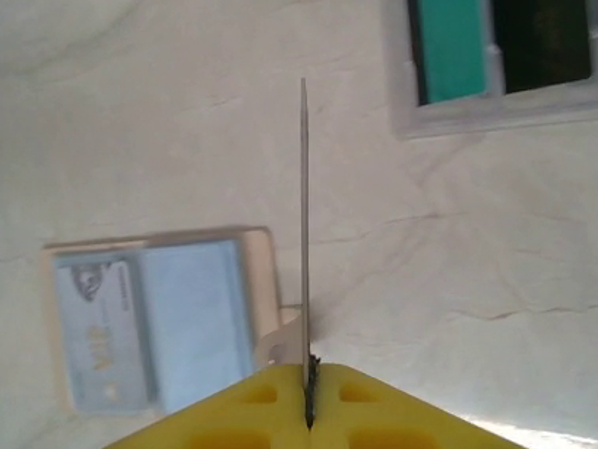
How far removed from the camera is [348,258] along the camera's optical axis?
28.8 cm

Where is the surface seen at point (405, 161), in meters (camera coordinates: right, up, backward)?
(0.050, 0.030, -0.270)

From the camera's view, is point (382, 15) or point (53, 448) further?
point (53, 448)

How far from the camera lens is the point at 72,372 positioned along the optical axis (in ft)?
1.153

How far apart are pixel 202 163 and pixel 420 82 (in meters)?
0.128

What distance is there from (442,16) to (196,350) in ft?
0.686

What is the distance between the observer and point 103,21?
32.3cm

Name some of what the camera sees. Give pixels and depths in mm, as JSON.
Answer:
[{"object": "edge-on credit card", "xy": [304, 208], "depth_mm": 289}]

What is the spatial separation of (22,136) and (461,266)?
0.275 meters

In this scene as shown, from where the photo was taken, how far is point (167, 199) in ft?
1.059

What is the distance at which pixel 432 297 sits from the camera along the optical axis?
10.82 inches

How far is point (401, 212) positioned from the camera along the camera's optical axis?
0.900 ft

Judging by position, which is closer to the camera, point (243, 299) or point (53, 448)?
point (243, 299)

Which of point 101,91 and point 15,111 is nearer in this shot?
point 101,91

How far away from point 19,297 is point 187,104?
0.176 meters

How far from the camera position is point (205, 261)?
1.006 ft

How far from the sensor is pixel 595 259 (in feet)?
0.808

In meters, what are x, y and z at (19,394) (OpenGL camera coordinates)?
(-0.184, -0.111, -0.386)
